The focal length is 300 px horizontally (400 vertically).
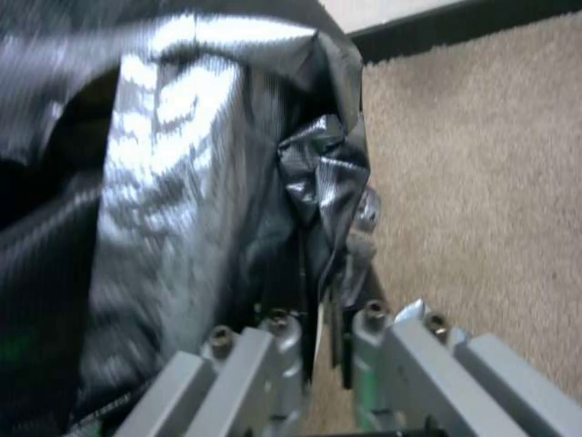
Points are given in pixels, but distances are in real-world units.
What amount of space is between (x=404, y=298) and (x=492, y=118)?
0.782ft

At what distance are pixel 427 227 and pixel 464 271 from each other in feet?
0.173

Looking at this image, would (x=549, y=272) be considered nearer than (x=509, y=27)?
Yes

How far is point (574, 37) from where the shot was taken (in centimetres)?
42.9

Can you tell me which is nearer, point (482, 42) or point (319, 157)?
point (319, 157)

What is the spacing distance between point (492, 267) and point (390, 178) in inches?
5.44

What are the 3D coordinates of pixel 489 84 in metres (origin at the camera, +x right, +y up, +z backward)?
(0.290, 0.147, -0.422)

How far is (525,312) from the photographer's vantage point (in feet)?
0.922

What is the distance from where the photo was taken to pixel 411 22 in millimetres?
460

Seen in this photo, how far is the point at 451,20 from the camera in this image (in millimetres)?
458

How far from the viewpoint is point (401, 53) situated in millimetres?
483

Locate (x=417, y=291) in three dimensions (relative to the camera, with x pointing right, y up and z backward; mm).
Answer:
(136, -57, -314)

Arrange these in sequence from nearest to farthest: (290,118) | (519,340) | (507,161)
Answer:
(290,118) → (519,340) → (507,161)

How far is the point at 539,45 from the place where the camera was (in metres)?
0.435

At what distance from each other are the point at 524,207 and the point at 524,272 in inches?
2.53

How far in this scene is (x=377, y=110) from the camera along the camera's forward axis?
0.445 metres

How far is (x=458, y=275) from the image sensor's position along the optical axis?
1.021ft
